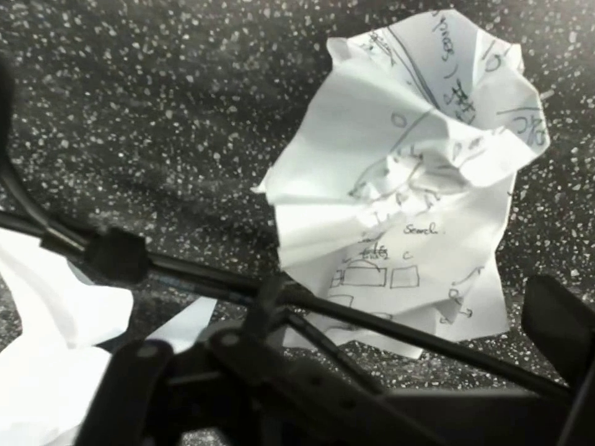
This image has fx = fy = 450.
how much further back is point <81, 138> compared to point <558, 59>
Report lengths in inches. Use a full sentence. Relative to the camera, point <81, 138> is deeper than point <558, 59> by 1.3 in.
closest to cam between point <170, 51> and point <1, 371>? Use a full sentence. Of the two, point <170, 51> and point <1, 371>, the one nearest the camera is point <170, 51>.
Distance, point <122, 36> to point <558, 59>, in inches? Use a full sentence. Taking depth into account, point <122, 36> and point <558, 59> are 6.7 in apart.
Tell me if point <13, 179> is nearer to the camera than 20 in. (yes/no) Yes
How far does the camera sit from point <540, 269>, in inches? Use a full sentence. The distance from the camera to point <540, 269> is 8.3 in.
